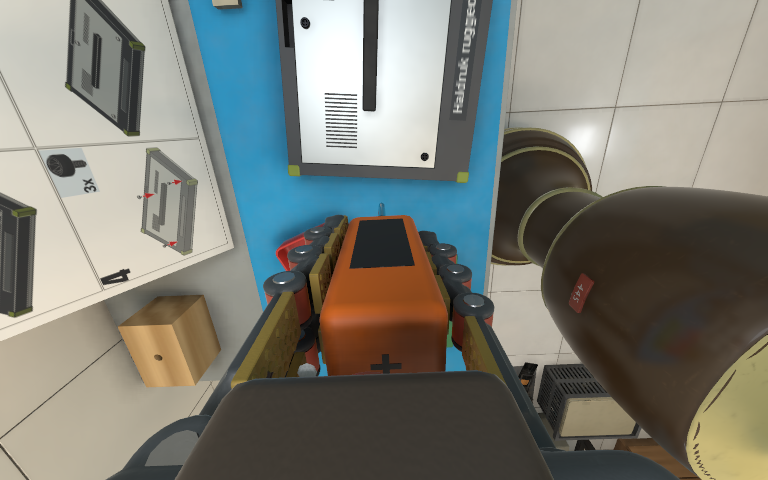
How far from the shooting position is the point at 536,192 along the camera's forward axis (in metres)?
0.833

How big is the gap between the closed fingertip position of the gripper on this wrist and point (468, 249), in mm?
261

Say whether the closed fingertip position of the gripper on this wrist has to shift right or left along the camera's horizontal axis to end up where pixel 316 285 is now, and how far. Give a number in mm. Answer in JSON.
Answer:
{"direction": "left", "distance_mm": 25}

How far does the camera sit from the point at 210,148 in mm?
353

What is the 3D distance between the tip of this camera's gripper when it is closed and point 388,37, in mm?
238

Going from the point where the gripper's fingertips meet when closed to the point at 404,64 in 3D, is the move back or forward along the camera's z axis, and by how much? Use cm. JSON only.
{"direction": "forward", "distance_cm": 12.1}

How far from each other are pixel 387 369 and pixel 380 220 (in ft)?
0.311

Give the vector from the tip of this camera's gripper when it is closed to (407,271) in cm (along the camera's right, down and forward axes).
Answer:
(1.0, 0.1, -5.9)

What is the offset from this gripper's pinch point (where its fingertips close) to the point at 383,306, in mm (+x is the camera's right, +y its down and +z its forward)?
(1, 9, -79)

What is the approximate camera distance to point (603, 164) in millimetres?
1180

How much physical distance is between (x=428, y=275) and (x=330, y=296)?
0.037 m

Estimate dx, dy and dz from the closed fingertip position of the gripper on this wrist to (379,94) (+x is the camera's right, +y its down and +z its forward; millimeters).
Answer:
(-4, -163, 131)

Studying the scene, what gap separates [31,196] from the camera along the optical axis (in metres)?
0.235

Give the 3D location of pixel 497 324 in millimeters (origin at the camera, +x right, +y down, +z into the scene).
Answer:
(584, 434, 1475)

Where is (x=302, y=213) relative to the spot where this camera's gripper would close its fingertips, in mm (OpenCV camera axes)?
(-108, -47, 213)

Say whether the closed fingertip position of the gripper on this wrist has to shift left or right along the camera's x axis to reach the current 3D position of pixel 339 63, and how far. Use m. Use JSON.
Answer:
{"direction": "left", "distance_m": 0.044}

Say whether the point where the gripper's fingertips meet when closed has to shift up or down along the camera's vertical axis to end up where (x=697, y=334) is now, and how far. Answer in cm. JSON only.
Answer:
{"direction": "down", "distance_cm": 9.1}

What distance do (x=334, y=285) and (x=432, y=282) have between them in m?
0.035

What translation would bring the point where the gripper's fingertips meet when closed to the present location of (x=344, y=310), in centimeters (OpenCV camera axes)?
(-1.1, 1.1, -7.9)

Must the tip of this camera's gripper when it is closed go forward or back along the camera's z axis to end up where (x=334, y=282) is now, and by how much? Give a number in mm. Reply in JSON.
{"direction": "back", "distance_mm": 63}
